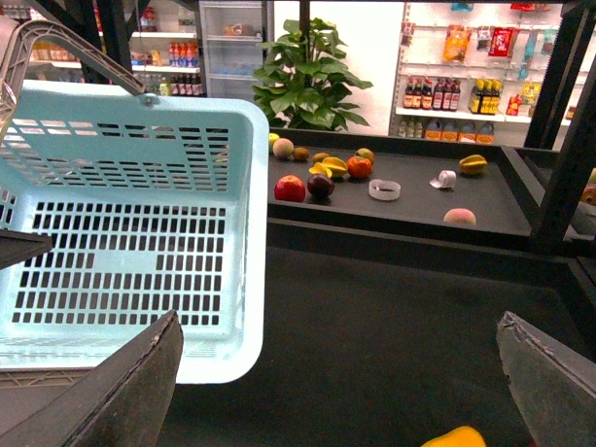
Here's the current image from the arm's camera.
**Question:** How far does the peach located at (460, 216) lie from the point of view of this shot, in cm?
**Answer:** Approximately 99.5 centimetres

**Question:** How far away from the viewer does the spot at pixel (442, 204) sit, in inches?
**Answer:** Approximately 45.0 inches

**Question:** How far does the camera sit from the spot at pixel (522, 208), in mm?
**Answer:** Approximately 1100 millimetres

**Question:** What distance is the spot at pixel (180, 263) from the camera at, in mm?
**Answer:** Approximately 532 millimetres

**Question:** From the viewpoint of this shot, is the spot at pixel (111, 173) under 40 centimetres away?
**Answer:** No

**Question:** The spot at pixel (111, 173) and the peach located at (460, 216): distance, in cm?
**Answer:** Approximately 82.6 centimetres

